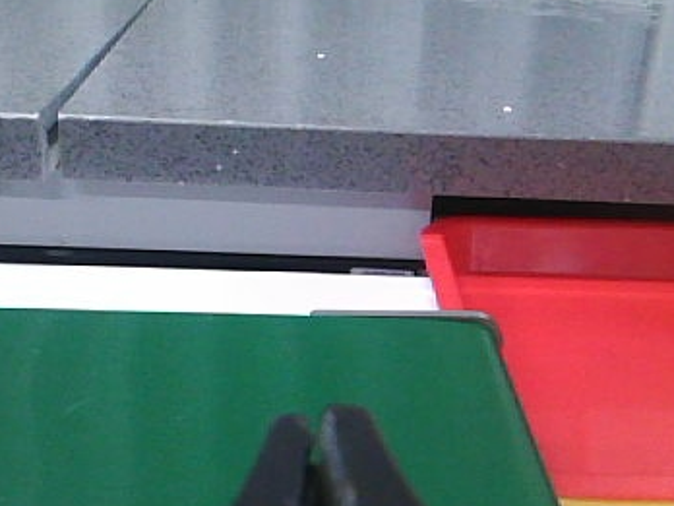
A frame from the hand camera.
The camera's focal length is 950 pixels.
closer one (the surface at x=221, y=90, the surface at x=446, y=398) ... The surface at x=446, y=398
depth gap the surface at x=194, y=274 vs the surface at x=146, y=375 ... 220 millimetres
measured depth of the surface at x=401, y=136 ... 521 millimetres
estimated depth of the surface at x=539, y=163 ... 529 millimetres
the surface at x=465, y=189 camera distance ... 537 millimetres
